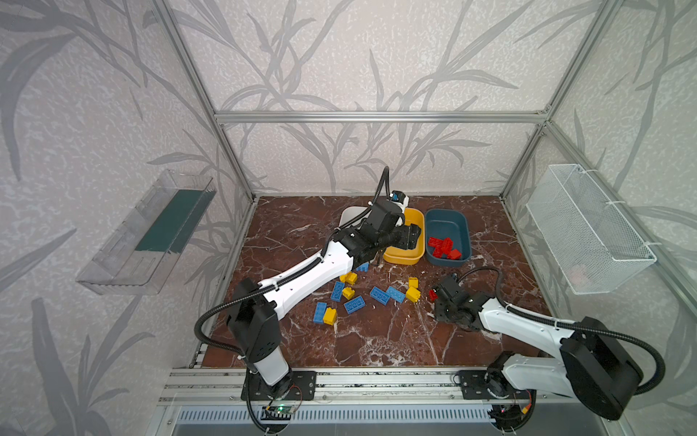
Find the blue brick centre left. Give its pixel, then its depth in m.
(378, 294), 0.907 m
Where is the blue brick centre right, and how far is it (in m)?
(392, 292), 0.930 m
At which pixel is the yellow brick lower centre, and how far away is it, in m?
(412, 293), 0.903 m
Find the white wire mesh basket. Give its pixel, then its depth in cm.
(595, 247), 64.2 cm
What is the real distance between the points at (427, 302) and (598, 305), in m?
0.492
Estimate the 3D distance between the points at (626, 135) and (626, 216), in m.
0.218
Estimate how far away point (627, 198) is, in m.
0.701
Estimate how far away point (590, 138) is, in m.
0.813
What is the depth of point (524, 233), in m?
1.146
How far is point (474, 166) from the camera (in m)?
1.164
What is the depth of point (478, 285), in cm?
96.7
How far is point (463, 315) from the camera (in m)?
0.635
